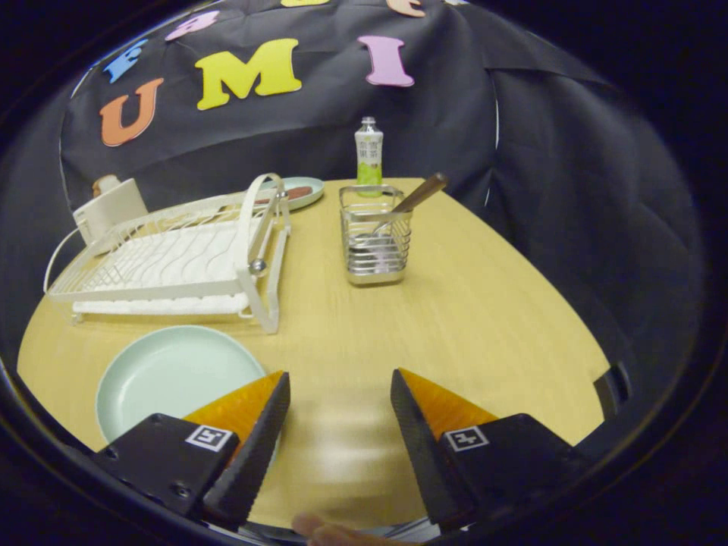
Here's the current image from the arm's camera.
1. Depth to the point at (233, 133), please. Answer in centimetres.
approx. 54.5 cm
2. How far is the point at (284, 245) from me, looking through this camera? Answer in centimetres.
approx. 33.9 cm
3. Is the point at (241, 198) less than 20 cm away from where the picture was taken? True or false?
false
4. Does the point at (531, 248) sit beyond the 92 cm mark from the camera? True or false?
false
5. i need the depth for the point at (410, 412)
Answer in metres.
approx. 0.096 m
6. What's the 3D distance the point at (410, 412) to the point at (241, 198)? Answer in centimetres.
approx. 38.0 cm
